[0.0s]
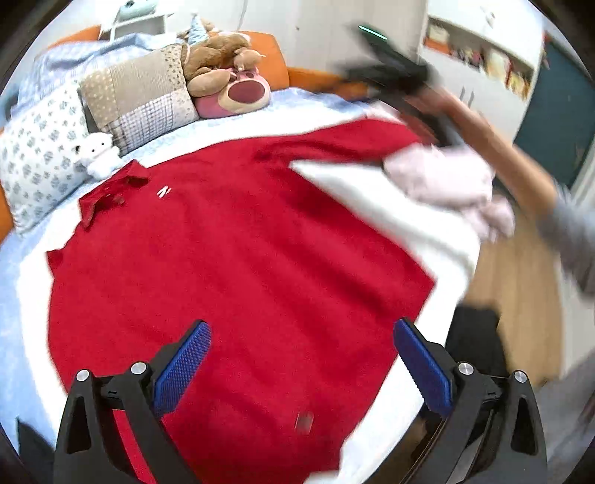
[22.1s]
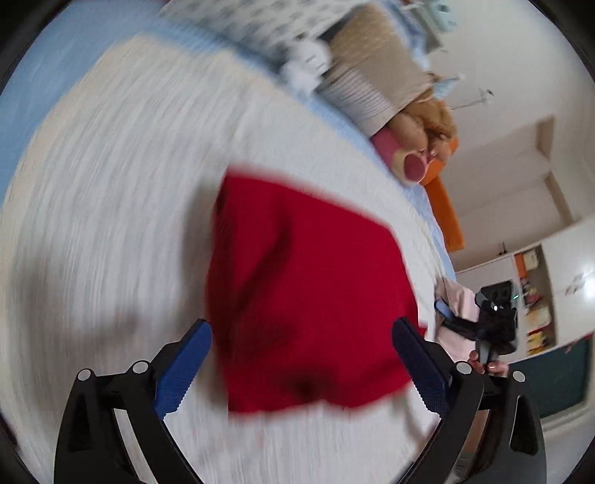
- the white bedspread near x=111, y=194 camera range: 0.155 m
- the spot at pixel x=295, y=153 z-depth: 0.366 m
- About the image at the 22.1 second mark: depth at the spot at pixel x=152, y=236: 0.181 m
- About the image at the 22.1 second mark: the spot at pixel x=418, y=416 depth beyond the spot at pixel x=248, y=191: 0.193 m
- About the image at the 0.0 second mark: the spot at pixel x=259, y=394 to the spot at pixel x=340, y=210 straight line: 0.296 m
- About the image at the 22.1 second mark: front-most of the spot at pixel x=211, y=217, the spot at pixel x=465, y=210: the spot at pixel x=211, y=217
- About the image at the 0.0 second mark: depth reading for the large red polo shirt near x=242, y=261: 0.303 m
